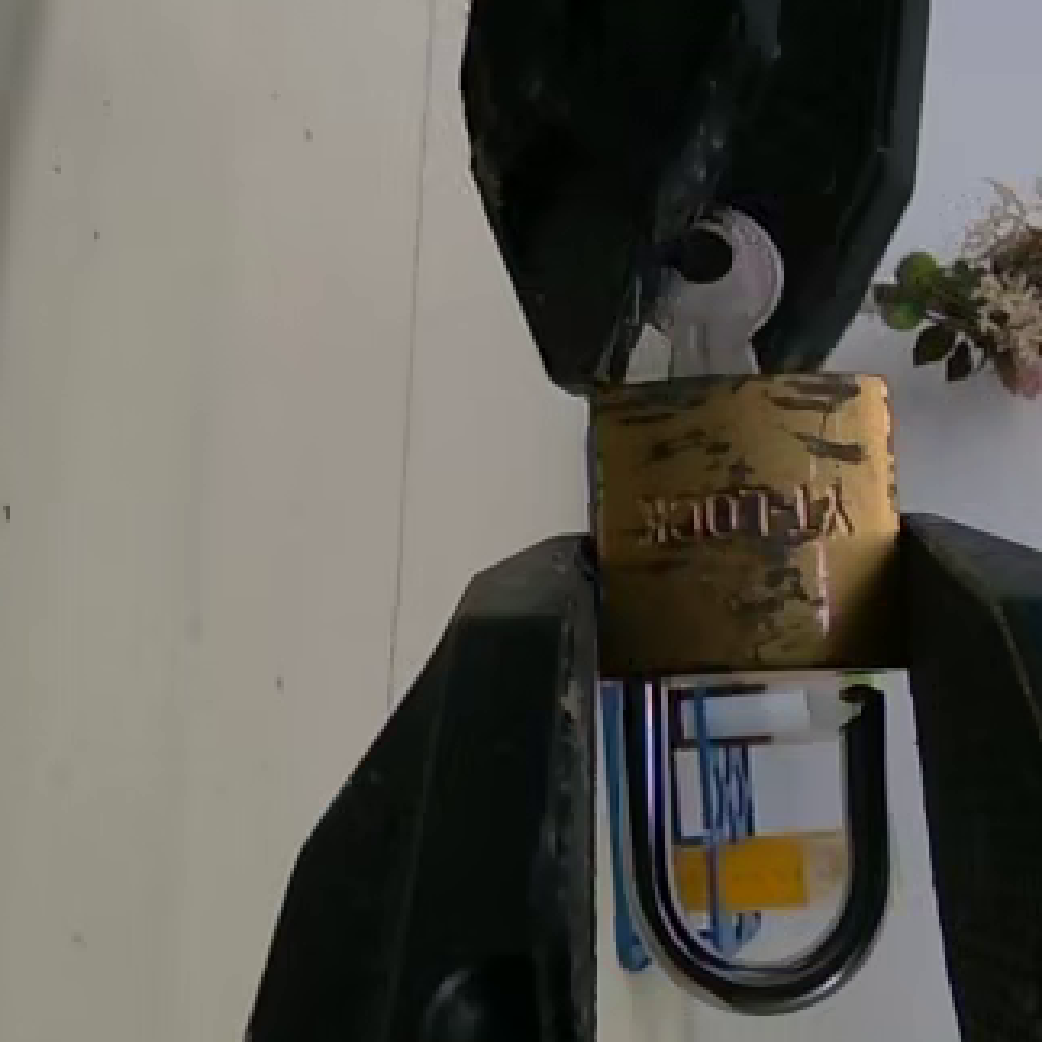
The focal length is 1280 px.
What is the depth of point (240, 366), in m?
0.290
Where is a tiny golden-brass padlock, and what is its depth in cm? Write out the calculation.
Pixel: (746, 524)
Endpoints: (594, 530), (897, 519)
Apparent span = sqrt((897 - 594)**2 + (530 - 519)**2) = 303 px
Real span ~ 2.4 cm
Depth = focal length * real span / apparent span = 1280 * 2.4 / 303 = 10.1 cm
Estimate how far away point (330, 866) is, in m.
0.066
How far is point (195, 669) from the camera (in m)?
0.259
